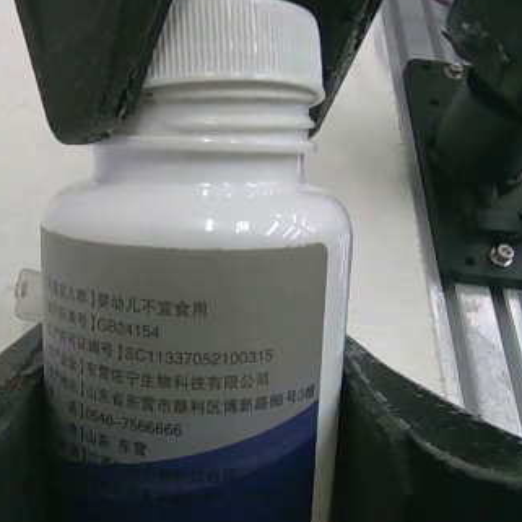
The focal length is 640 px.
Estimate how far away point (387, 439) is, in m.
0.081
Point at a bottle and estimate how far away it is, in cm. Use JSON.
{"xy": [197, 264], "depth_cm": 8.1}
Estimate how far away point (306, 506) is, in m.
0.096
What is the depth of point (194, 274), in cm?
8.2
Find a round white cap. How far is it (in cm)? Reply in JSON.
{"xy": [226, 36], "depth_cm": 8.4}
